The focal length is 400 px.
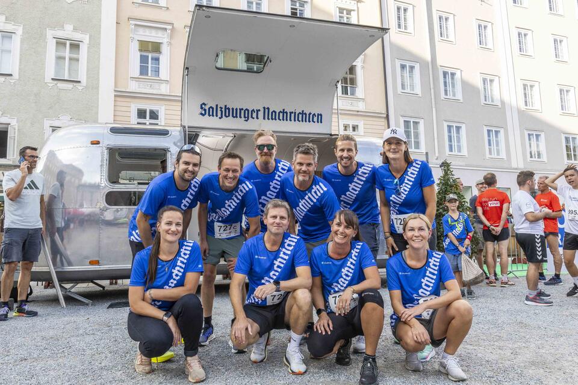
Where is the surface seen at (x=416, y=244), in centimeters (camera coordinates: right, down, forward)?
(96, 39, 302)

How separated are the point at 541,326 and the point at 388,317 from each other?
1561 millimetres

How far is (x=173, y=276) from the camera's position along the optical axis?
3.10m

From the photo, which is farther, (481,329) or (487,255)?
(487,255)

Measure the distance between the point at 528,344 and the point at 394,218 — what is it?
5.26 feet

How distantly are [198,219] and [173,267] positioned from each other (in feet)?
3.17

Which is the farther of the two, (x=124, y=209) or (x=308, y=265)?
(x=124, y=209)

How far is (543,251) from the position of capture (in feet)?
18.8

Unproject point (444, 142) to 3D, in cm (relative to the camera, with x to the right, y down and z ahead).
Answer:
(745, -241, 1941)

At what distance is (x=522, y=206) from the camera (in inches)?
226

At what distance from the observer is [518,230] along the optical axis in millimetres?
5699

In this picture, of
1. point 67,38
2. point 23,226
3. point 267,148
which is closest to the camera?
point 267,148

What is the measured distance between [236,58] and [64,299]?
4.58 metres

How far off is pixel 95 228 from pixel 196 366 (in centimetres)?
350

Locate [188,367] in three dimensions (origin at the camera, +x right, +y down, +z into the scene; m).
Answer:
(-0.72, 1.24, 2.87)

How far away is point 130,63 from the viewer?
14.9 m

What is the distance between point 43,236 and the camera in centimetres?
544

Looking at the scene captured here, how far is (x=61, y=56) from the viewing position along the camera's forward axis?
14.1 m

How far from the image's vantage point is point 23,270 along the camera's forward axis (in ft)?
16.9

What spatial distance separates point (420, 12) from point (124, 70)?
14.2m

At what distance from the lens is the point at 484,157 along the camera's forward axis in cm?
2016

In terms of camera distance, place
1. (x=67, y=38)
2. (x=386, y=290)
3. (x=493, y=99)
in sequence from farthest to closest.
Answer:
(x=493, y=99) > (x=67, y=38) > (x=386, y=290)

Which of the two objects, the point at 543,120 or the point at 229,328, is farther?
the point at 543,120
